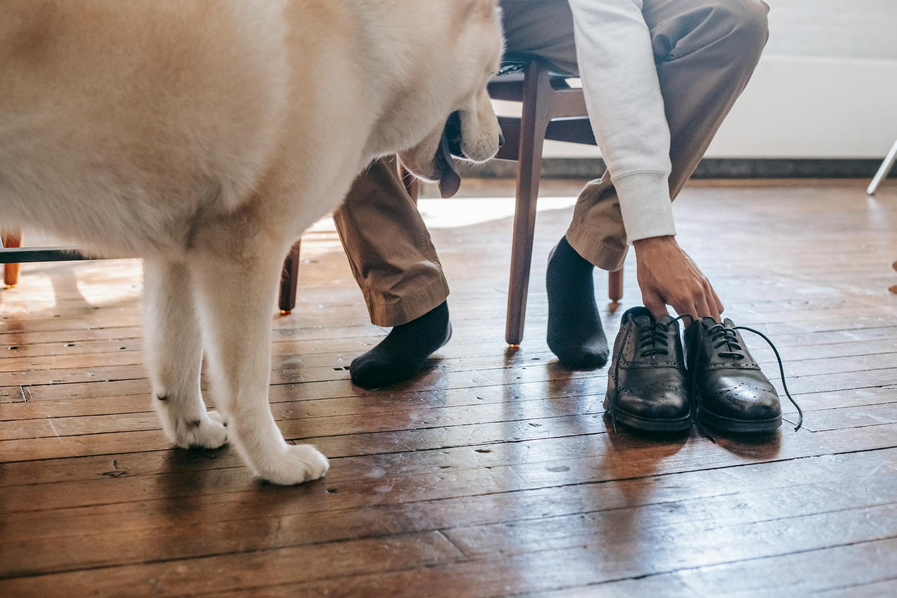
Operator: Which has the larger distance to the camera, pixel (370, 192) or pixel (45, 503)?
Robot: Pixel (370, 192)
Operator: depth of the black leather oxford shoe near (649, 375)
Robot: 1.38 m
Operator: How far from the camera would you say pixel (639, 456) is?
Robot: 1.30 m
